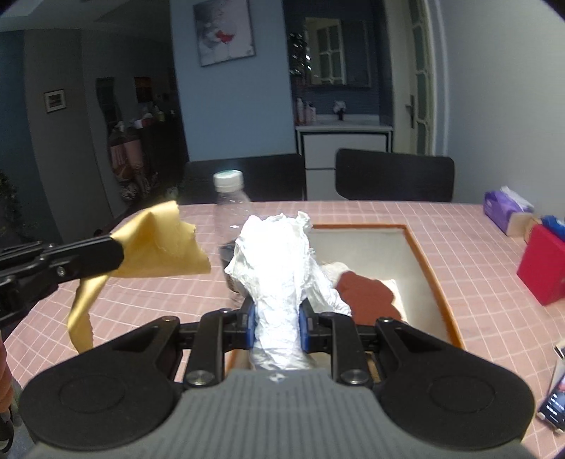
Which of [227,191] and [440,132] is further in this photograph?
[440,132]

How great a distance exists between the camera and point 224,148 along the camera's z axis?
207.9 centimetres

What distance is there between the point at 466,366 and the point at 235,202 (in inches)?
11.82

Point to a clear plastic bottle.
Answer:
(230,198)

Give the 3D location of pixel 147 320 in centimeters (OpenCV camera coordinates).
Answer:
(-23.1, 14.4, 41.4)

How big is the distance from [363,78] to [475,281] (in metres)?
2.339

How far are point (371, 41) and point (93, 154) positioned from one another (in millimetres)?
2999

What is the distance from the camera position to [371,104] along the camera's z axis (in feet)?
7.229

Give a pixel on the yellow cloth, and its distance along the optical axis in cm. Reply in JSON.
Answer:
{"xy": [159, 247], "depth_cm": 15.3}

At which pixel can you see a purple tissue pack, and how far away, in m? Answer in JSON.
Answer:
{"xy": [505, 208], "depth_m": 0.517}

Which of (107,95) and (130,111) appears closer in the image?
(107,95)

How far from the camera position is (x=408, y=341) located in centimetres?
7.6

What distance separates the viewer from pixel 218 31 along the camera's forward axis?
1.550 meters

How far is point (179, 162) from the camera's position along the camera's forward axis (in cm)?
337.7

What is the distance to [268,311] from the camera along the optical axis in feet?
0.406

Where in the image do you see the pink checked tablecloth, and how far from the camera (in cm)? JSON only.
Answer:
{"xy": [177, 300], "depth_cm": 45.7}

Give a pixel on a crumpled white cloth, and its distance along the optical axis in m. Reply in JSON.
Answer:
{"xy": [275, 254], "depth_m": 0.144}

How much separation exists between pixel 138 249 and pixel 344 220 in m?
0.586

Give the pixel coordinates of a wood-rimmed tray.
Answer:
[429, 268]

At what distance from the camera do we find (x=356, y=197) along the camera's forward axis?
0.843m

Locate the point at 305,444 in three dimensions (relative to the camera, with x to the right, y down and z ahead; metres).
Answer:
(0.005, 0.034, 0.034)

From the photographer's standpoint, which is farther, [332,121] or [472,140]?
[332,121]

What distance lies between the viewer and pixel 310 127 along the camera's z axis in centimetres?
198.5
